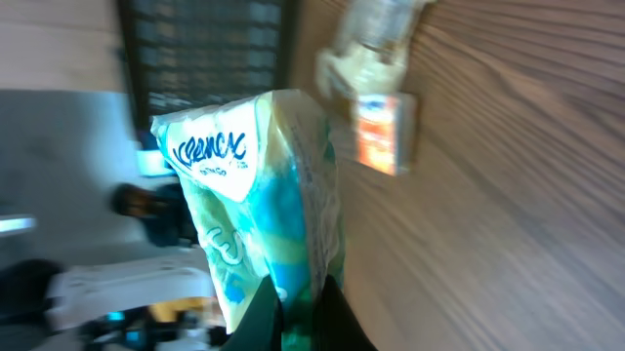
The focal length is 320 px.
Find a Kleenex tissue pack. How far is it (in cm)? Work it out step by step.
Location: (248, 151)
Edge pixels: (233, 103), (291, 314)
Size in the image = √((291 − 233)² + (314 − 103)²) = 219 px
Physical size ≈ 5.1 cm
Depth = focal length × physical size / size in the image = 320 × 5.1 / 219 = 7.5 cm
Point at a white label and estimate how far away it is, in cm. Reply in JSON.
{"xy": [211, 140], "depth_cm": 7.7}
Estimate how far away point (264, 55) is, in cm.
53.7
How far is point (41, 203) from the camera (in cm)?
286.0
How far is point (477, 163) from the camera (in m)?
0.239
